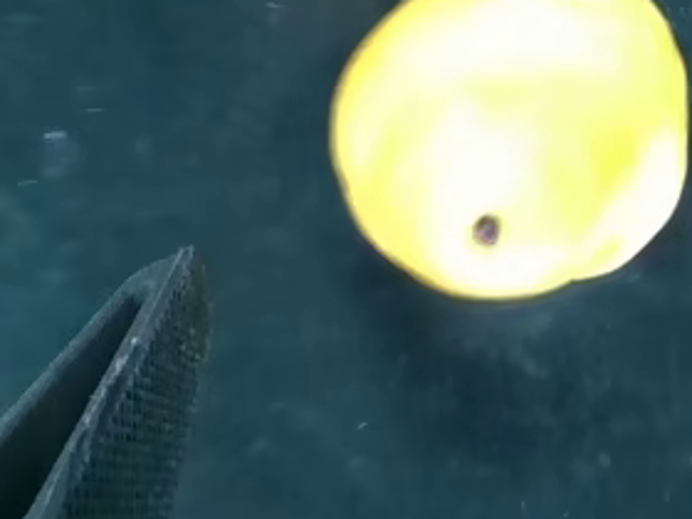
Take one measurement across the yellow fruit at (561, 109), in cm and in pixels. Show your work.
True span ≈ 6.7 cm
Endpoints: (341, 180), (683, 71)
Apparent span = √((683 − 341)² + (180 − 71)²) = 359 px
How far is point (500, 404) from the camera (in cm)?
21.9
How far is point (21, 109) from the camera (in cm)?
18.2
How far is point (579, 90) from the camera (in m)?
0.129
